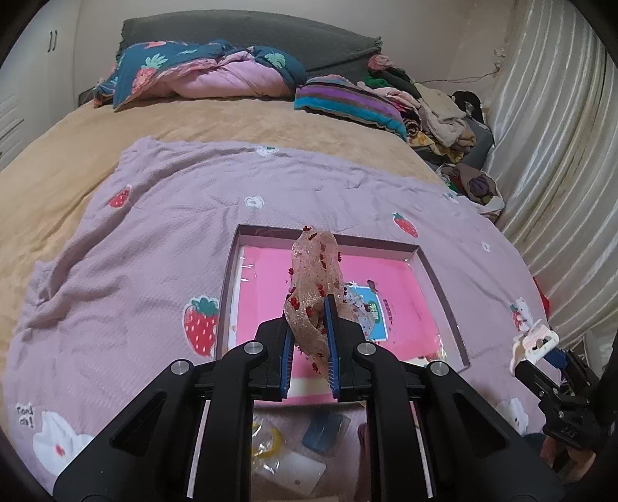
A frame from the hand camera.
- Find the distance between the surface at x=311, y=254 and the camera. Answer in millimeters. Just the number.
= 134
- Calculate the distance from the surface at x=311, y=254 to the surface at x=457, y=181. Answer in millimeters. Just the number.
= 1651
- What's the depth to the surface at x=123, y=214? Answer in millimeters. Just the number.
= 295
- The surface at x=358, y=342: less than 33 millimeters from camera? Return a boolean.
= false
- Identify the one closer to the camera: the surface at x=389, y=364 or the surface at x=191, y=306.
= surface at x=389, y=364
- how far away is the surface at x=201, y=76 from the camera in this shot
Answer in millimeters. Just the number.
= 794
